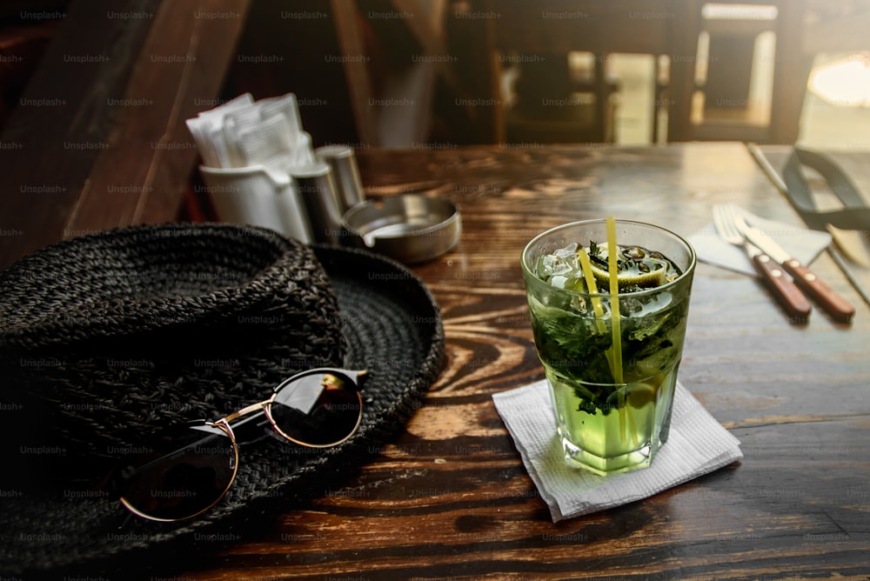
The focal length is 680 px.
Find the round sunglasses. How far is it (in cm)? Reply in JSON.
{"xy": [215, 444], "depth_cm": 34.4}
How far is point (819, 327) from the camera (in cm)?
42.5
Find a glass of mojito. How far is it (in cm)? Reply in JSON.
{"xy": [610, 335], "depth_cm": 29.6}
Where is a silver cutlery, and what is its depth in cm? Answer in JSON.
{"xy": [799, 273], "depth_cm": 46.0}
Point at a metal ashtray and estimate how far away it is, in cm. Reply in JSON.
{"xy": [405, 226], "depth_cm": 61.9}
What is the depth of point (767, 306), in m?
0.45
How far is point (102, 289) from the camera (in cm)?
41.3
